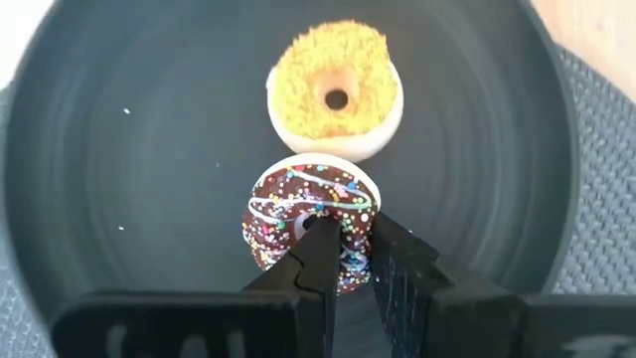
[request] Estimate the real-world distance between point (374, 257) and point (438, 257). (Unit: mm) A rough figure will do.
[reply] 24 millimetres
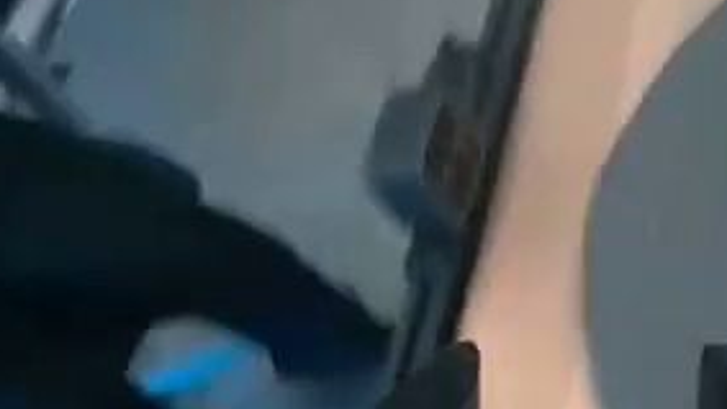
[request] Estimate the real-world distance between point (679, 86) and point (253, 186). (Unit: mm) A rough figure will do.
[reply] 1418 millimetres
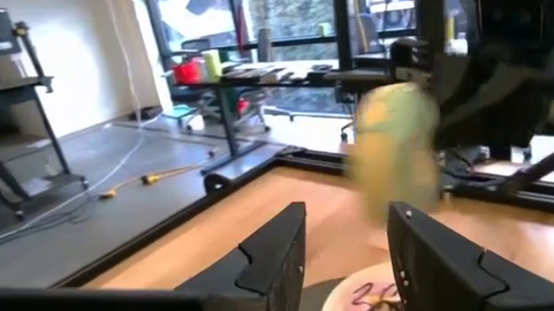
[request] Estimate the real-world distance between point (286, 75) and point (184, 187). (Unit: mm) A rough figure will do.
[reply] 1545 millimetres
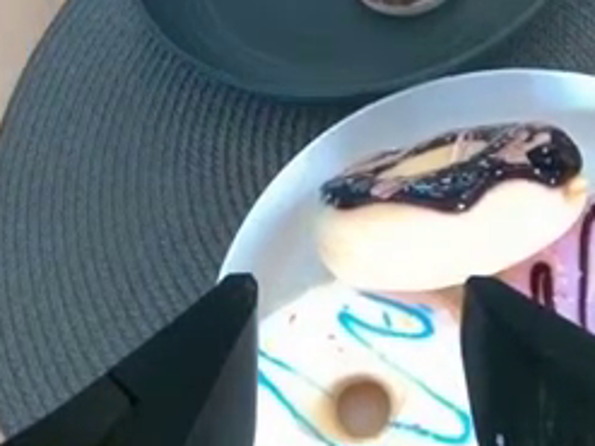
[request] Estimate the real-world distance between point (473, 32) and point (415, 382). (Unit: mm) A rough figure will do.
[reply] 141 millimetres
